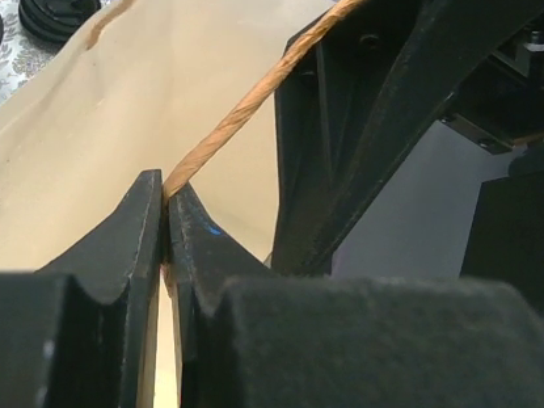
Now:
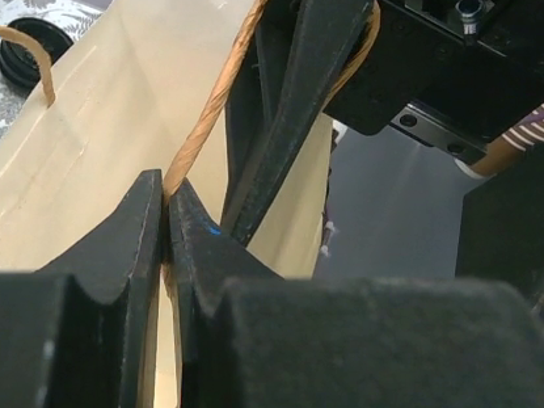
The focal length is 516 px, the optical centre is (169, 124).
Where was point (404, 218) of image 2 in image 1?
[429, 185]
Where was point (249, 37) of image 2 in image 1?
moved
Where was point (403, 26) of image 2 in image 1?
moved
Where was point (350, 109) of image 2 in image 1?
moved
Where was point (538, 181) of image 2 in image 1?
out of view
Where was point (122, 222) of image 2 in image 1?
on the gripper
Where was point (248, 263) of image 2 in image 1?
on the gripper
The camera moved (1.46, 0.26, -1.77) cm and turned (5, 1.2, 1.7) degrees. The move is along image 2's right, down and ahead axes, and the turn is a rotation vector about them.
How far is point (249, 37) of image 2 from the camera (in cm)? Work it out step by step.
In image 1: it moved, so can't triangulate
Depth ~ 17.5 cm
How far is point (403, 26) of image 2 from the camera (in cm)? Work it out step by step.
In image 1: it moved, so can't triangulate
Depth ~ 15.9 cm
